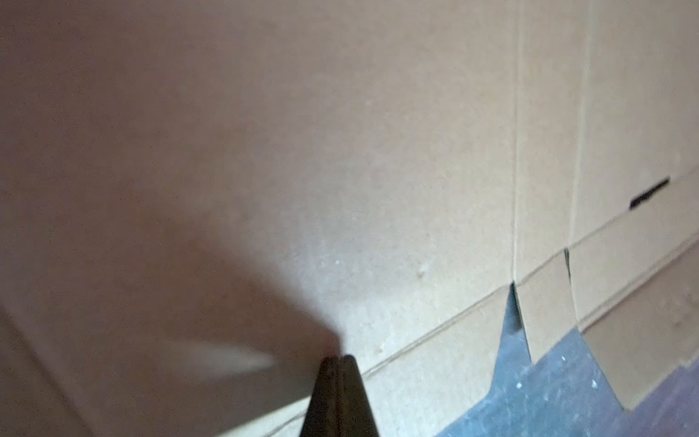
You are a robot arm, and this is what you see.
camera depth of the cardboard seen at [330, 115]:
72 mm
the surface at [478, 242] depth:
113 mm
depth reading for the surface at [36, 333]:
61 mm
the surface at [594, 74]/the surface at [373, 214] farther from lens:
the surface at [594, 74]
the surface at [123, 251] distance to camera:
64 mm
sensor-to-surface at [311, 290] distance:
89 mm
